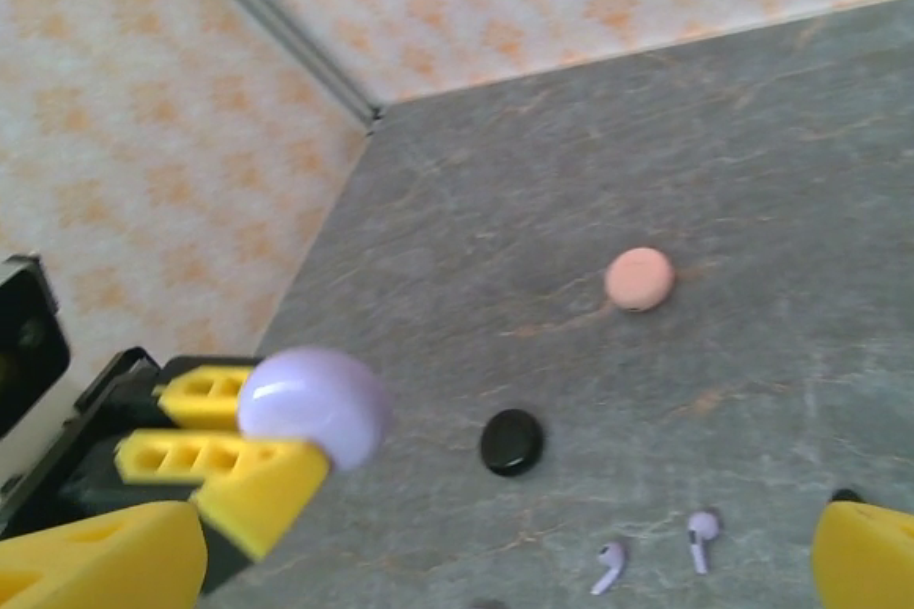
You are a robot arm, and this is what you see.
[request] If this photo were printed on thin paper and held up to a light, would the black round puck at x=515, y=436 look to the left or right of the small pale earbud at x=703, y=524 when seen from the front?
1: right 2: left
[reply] 2
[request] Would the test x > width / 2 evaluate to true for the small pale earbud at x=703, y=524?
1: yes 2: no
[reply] 1
